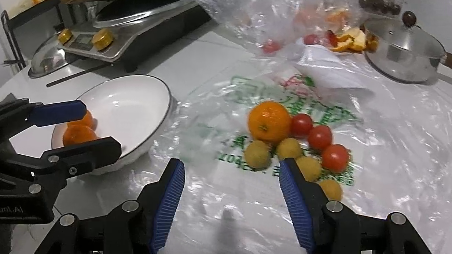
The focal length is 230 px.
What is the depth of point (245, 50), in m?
0.423
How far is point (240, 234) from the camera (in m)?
0.162
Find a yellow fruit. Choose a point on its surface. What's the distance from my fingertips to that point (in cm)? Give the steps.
Where the fingertips would meet: at (233, 165), depth ≈ 12.9 cm
Yellow fruit: at (289, 148), depth ≈ 20.5 cm
Ahead = object depth - fingertip depth = 20.5 - 12.9 = 7.6 cm
Right of the fingertips ≈ 5.3 cm
Down from the fingertips ≈ 0.7 cm
Total distance = sqrt(ahead^2 + right^2 + down^2) = sqrt(7.6^2 + 5.3^2 + 0.7^2) = 9.3 cm
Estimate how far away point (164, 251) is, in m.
0.150
